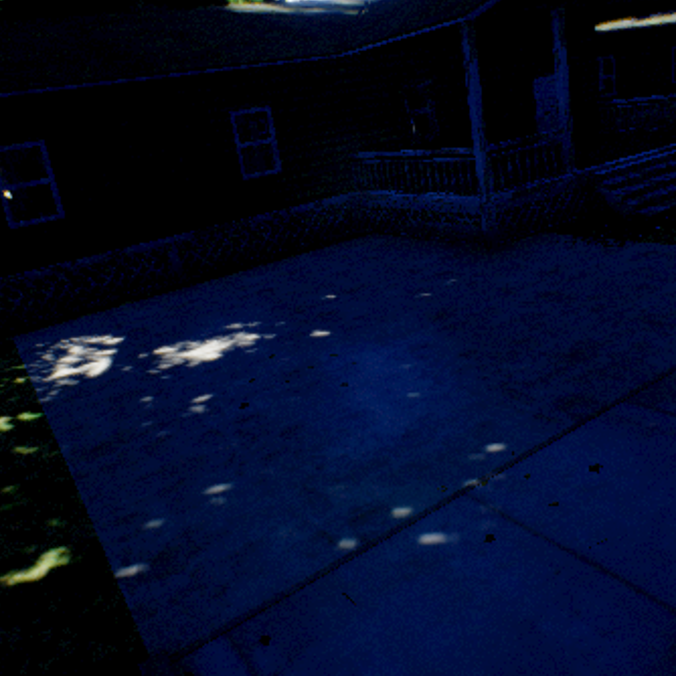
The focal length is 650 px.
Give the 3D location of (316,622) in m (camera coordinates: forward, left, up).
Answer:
(4.51, 0.13, -1.84)

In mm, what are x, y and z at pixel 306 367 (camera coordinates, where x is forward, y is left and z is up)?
(8738, 396, -343)

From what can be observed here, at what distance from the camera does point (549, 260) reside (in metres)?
11.5

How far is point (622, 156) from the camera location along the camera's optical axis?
50.2ft

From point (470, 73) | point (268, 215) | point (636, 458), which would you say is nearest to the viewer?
point (636, 458)

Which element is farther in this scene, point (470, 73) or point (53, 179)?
point (53, 179)

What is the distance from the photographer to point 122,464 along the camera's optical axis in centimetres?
711

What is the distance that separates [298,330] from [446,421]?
13.2 feet

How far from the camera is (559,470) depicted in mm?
5545

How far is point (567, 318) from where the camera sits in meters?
8.72

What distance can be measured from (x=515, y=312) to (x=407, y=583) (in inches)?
216

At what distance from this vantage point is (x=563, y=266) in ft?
36.1

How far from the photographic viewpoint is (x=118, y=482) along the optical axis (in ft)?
22.2

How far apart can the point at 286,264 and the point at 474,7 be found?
268 inches

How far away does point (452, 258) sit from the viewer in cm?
1280

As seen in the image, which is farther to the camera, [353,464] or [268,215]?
[268,215]

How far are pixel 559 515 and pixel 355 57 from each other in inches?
543

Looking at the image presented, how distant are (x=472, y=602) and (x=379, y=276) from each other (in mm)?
8590

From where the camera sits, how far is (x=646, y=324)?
318 inches

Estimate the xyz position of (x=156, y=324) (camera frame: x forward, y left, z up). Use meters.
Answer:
(11.90, 3.25, 0.30)

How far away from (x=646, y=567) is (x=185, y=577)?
3.30 m

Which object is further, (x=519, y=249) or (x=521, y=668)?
(x=519, y=249)

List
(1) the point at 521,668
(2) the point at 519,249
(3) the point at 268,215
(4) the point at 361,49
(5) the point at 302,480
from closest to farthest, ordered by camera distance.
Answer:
(1) the point at 521,668
(5) the point at 302,480
(2) the point at 519,249
(4) the point at 361,49
(3) the point at 268,215
